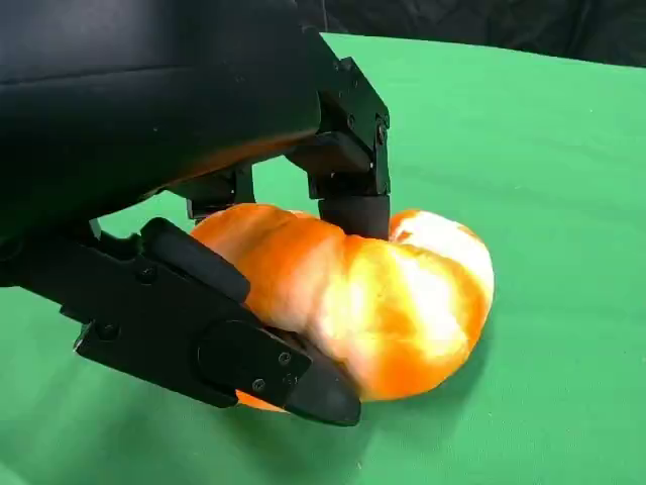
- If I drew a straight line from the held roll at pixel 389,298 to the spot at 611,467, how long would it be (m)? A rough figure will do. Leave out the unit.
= 0.09
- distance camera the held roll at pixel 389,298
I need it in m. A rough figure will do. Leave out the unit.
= 0.11
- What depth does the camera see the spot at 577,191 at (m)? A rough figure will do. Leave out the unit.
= 0.23
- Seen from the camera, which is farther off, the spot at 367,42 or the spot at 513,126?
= spot at 367,42
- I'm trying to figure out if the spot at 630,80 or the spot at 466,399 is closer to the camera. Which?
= spot at 466,399
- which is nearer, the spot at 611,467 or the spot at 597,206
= spot at 611,467
